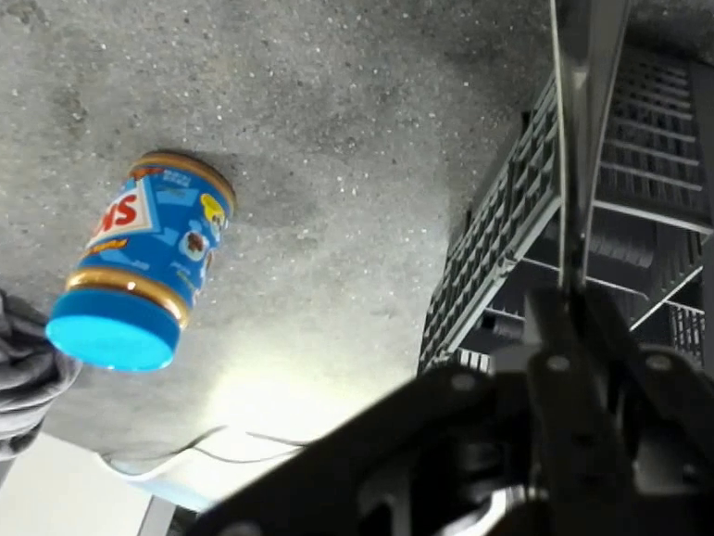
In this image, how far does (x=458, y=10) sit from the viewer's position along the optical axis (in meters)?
0.34

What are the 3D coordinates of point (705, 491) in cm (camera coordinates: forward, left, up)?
(9.0, -4.8, -3.1)

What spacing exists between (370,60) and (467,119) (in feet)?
0.22

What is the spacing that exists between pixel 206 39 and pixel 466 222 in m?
0.20

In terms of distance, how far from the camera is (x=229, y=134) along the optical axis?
17.60 inches

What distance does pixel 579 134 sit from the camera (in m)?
0.14

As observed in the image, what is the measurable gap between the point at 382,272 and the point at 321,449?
1.450 feet

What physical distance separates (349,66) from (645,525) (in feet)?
1.10

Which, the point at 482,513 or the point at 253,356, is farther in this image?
the point at 253,356

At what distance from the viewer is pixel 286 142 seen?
441 mm

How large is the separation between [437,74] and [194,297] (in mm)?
207

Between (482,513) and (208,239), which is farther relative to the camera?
(208,239)

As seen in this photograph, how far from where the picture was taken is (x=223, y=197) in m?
0.48

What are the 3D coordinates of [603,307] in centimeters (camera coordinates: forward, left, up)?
(15.1, -5.7, -0.9)

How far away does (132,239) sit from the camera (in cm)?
43.1

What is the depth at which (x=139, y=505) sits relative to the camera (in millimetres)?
2079

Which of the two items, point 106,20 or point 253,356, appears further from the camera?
point 253,356

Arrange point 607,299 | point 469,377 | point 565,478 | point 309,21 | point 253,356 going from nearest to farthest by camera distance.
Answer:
point 565,478
point 469,377
point 607,299
point 309,21
point 253,356

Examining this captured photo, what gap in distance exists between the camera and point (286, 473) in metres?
0.10

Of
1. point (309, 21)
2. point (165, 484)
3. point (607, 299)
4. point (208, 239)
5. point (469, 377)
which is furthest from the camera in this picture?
point (165, 484)

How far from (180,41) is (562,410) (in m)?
0.35

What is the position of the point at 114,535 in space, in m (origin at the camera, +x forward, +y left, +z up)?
(2.019, 0.670, -0.748)

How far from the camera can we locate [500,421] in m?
0.12
